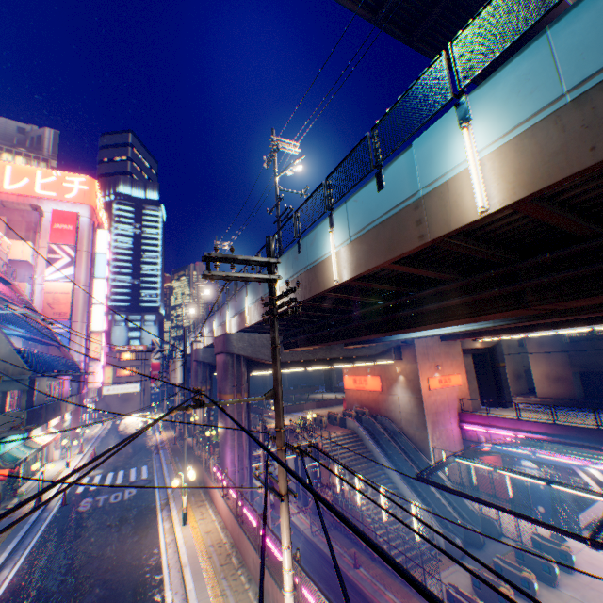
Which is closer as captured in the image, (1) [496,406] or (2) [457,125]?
(2) [457,125]

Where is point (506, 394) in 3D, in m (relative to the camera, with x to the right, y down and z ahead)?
(23.26, 10.53, 34.22)

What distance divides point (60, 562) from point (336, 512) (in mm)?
16848

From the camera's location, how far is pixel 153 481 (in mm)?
20094

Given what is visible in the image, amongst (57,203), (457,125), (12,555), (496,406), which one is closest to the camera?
(457,125)

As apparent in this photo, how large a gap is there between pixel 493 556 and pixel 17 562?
2516 cm

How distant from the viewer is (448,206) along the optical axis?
645 centimetres

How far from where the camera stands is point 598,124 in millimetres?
4301

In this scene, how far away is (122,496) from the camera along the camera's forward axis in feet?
59.5

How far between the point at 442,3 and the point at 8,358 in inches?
1172

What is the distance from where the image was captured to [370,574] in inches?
722

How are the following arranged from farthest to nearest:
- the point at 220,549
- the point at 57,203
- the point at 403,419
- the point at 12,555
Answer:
the point at 57,203, the point at 403,419, the point at 12,555, the point at 220,549

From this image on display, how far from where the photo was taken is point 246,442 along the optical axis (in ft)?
67.3

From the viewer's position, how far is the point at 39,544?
13.5 metres

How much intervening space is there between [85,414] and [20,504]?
47565 millimetres

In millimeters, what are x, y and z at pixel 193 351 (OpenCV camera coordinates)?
(-12076, 5643, 33750)

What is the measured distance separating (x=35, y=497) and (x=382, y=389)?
32.1 meters

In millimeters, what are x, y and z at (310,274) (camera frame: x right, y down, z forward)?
(351, -1053, 11828)

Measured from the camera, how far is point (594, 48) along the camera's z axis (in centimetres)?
434

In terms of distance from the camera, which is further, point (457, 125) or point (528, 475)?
point (528, 475)

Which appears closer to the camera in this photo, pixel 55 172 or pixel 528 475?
pixel 528 475

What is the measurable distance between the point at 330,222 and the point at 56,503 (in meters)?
22.5

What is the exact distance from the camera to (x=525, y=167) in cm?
513
